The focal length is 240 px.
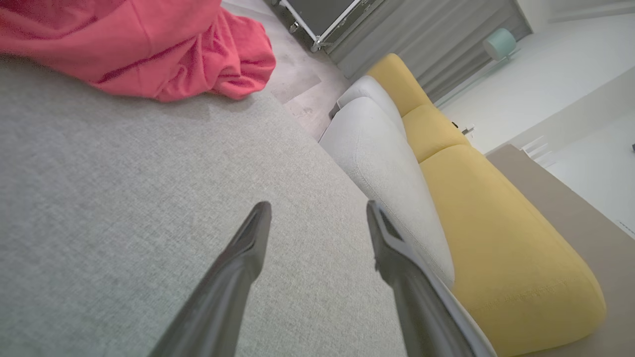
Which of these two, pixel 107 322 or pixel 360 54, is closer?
pixel 107 322

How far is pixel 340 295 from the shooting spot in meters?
0.228

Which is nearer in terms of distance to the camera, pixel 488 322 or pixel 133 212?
pixel 133 212

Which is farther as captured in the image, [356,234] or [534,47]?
[534,47]

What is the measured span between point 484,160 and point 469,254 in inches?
27.55

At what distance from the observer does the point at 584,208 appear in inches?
39.54

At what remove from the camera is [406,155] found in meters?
1.144

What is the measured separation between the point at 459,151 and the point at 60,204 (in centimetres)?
170.1

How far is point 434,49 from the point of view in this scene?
3.078 meters

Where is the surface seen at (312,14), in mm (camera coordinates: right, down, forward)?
(-42, -1597, 2180)

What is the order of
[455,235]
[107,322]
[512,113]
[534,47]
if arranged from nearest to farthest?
[107,322] < [455,235] < [512,113] < [534,47]

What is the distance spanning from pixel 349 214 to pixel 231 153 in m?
0.176

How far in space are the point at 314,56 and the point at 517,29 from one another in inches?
100.45

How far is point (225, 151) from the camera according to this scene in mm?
219

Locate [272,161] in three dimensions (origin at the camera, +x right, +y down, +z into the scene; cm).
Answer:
(-4.9, -3.1, 26.6)

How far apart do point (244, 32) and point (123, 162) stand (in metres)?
0.199

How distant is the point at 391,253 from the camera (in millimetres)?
78

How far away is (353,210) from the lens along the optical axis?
351mm

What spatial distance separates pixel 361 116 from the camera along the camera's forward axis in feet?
3.470

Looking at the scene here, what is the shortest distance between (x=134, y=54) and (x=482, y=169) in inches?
56.36

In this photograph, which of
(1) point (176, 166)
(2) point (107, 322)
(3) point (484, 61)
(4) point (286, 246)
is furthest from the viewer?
(3) point (484, 61)

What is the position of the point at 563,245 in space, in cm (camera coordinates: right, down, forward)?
(77.1, 17.5, 72.4)

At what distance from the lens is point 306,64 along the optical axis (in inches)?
83.94
